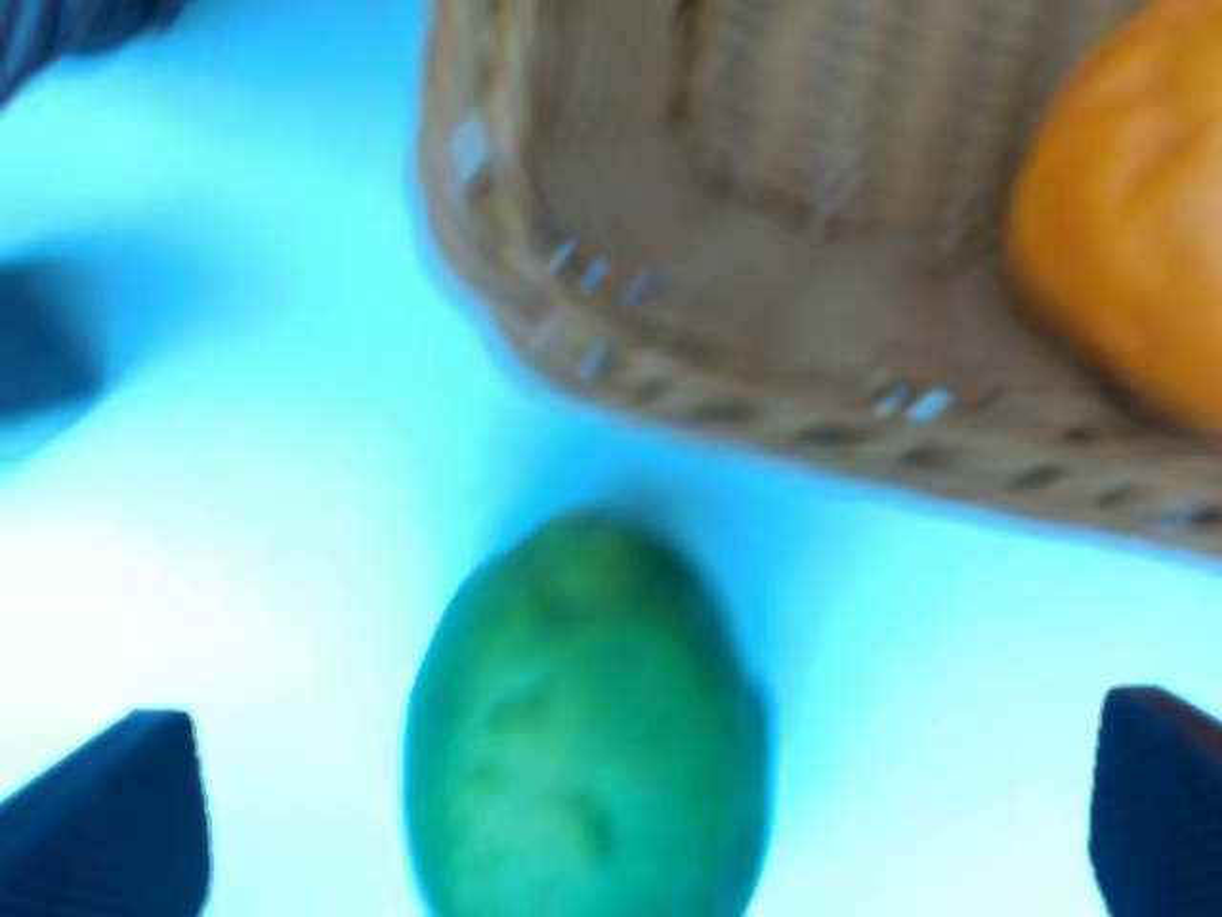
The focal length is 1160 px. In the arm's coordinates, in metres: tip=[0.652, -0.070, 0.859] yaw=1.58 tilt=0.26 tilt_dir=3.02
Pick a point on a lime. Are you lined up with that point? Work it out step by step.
Lime: at (581, 736)
Where the gripper would land: (599, 575)
Offset right in the image ~ -0.003 m
Offset up in the image ~ -0.022 m
Image right, in the arm's axes = (cos(yaw), sin(yaw)) = (cos(1.58), sin(1.58)) = (-0.009, 1.000)
Image up, in the arm's axes = (-sin(yaw), cos(yaw)) = (-1.000, -0.009)
Move = offset right * image right + offset up * image up = -0.003 * (-0.009, 1.000) + (-0.022) * (-1.000, -0.009) = (0.022, -0.003) m
New position = tip + move = (0.652, -0.070) + (0.022, -0.003) = (0.674, -0.073) m
Distance to move = sqrt(0.022**2 + (-0.003)**2) = 0.022 m
Lined up (within 0.02 m)? 0.022 >= 0.02, so no
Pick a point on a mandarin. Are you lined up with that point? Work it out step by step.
Mandarin: at (1127, 230)
Where the gripper would land: (599, 575)
Offset right in the image ~ 0.076 m
Offset up in the image ~ 0.056 m
Image right, in the arm's axes = (cos(yaw), sin(yaw)) = (cos(1.58), sin(1.58)) = (-0.009, 1.000)
Image up, in the arm's axes = (-sin(yaw), cos(yaw)) = (-1.000, -0.009)
Move = offset right * image right + offset up * image up = 0.076 * (-0.009, 1.000) + 0.056 * (-1.000, -0.009) = (-0.057, 0.075) m
New position = tip + move = (0.652, -0.070) + (-0.057, 0.075) = (0.595, 0.005) m
Distance to move = sqrt((-0.057)**2 + 0.075**2) = 0.094 m
Lined up (within 0.02 m)? 0.094 >= 0.02, so no
